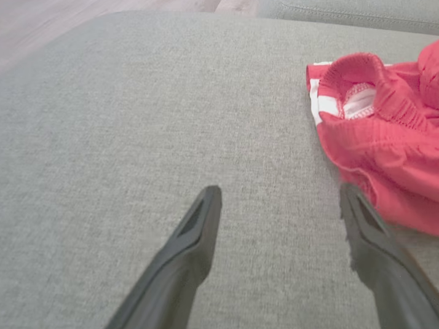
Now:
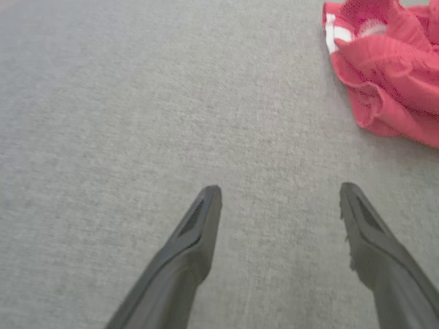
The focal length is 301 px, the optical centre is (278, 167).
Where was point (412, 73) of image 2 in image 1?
[406, 162]
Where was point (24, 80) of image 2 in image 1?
out of view
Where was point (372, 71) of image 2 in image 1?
[362, 156]
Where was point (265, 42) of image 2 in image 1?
[247, 113]
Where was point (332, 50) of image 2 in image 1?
[318, 121]
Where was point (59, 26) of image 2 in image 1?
[31, 112]
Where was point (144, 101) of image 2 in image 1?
[115, 202]
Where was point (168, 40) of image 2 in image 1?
[144, 121]
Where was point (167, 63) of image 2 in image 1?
[142, 151]
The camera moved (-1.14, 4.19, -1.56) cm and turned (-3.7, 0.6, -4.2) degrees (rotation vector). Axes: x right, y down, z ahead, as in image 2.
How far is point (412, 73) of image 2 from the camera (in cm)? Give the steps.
Match in image 1: (406, 162)
Lens distortion: small
Without the rotation = (406, 162) rotated by (3.7, -0.6, 4.2) degrees = (403, 152)
Parallax in y = 152 − 73 = 79 px
Pixels from centre = 152 − 167 = -15 px
Depth = (focal length × move down − pixels from centre × move ahead) / parallax = (301 × 4.19 − (-15) × (-1.56)) / 79 = (1261.19 − 23.4) / 79 = 1237.79 / 79 = 15.7 cm
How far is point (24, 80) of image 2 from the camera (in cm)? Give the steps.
Match in image 1: out of view, so can't triangulate
Depth ≈ 18.2 cm
